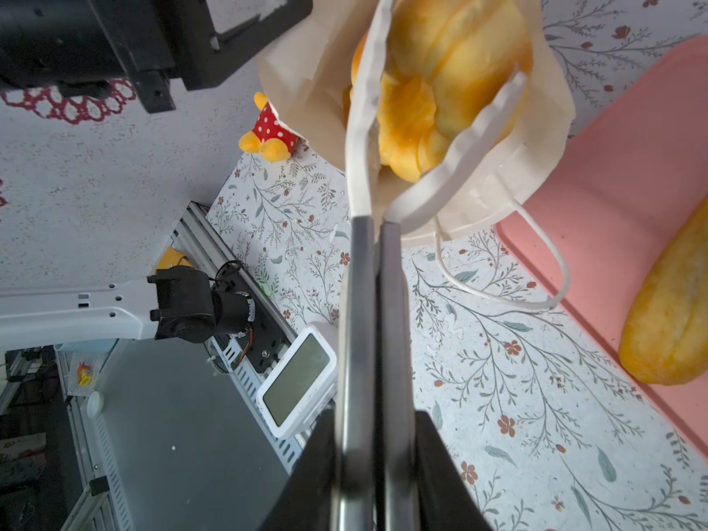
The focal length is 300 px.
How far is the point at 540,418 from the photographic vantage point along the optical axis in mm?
286

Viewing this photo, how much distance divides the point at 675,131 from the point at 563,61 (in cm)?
14.2

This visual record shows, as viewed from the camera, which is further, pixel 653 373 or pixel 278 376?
pixel 278 376

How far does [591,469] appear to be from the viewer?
25.9cm

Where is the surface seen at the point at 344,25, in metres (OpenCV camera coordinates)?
(-0.006, -0.155, 0.201)

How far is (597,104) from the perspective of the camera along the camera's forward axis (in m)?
0.31

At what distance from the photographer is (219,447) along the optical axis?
50.5 cm

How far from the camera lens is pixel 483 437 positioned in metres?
0.31

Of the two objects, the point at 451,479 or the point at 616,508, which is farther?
the point at 616,508

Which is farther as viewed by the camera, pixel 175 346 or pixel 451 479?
pixel 175 346

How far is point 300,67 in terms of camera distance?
204 millimetres

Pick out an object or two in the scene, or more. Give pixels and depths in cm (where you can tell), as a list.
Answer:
- pink tray (690,115): 25.8 cm
- fluted ring bun (441,69)
- cord handle (534,305)

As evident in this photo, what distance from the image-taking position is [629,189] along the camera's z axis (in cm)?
27.5

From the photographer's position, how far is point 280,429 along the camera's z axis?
387 mm

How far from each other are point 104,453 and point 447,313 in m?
0.78

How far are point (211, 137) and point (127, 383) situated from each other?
0.53 meters

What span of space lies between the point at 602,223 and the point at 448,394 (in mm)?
236

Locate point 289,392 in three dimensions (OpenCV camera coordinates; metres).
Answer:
(-0.081, 0.152, 0.392)
